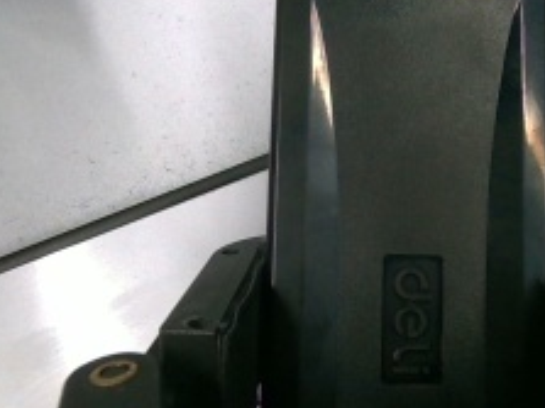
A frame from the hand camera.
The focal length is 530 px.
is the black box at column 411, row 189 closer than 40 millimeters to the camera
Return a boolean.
False
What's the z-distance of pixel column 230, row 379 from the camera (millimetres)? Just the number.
65
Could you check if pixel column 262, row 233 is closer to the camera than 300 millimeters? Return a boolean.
True
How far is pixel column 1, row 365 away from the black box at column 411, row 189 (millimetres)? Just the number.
94
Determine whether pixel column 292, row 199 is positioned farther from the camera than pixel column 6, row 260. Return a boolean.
False
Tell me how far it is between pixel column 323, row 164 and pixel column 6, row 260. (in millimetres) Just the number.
79
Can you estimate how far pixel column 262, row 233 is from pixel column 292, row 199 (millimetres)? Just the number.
40
